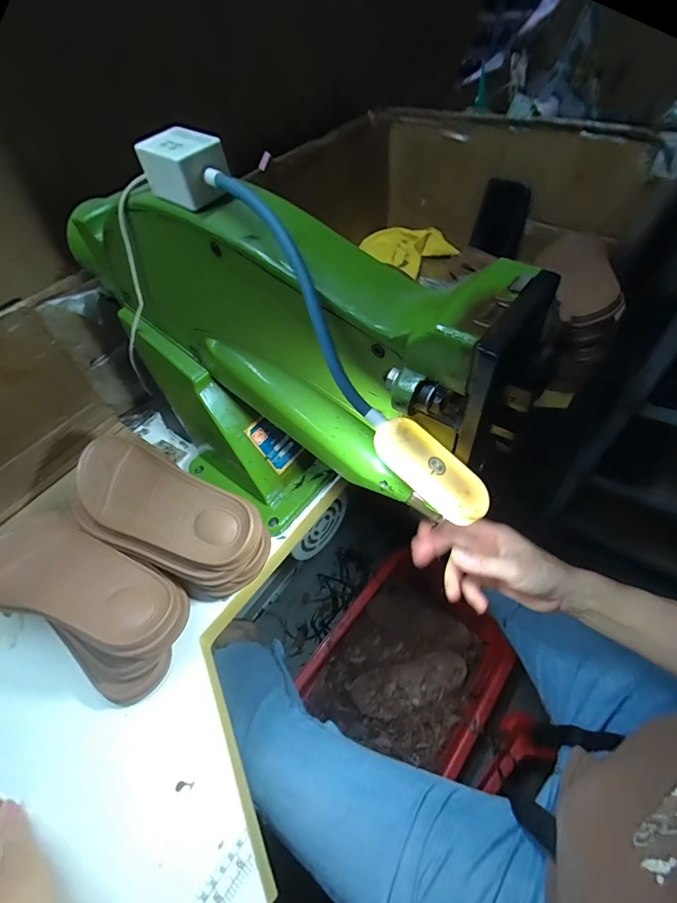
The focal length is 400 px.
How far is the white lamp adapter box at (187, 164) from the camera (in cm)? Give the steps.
Opposite edges: (141, 167), (228, 167)
True span ≈ 6.0 cm
Span in pixels = 228 − 141 = 87 px
Distance = focal length × true span / span in pixels = 400 × 6.0 / 87 = 27.6 cm
